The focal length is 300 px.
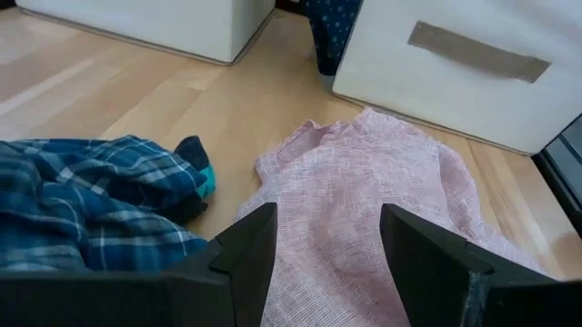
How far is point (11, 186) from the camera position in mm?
100

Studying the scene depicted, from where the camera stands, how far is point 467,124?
0.371 meters

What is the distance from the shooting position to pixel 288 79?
0.401m

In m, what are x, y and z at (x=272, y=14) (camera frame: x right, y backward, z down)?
(-0.041, -0.566, -0.293)

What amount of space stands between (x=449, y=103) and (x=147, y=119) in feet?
1.121

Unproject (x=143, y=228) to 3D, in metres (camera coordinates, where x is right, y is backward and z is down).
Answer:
(-0.075, -0.146, 0.031)

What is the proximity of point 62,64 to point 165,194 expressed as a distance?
0.847 ft

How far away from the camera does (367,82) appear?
362 millimetres

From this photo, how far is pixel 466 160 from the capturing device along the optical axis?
13.66 inches

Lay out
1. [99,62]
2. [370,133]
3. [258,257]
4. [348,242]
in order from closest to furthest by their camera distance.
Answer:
1. [258,257]
2. [348,242]
3. [370,133]
4. [99,62]

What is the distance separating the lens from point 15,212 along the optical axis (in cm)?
9.9

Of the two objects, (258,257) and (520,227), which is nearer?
(258,257)

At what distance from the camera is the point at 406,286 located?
3.32 inches

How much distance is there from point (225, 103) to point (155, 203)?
0.175 meters

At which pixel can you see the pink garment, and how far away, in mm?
(365, 200), 179 mm

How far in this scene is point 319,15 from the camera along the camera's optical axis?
355 millimetres

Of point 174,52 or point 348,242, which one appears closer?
point 348,242

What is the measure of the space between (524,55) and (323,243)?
30.9 centimetres
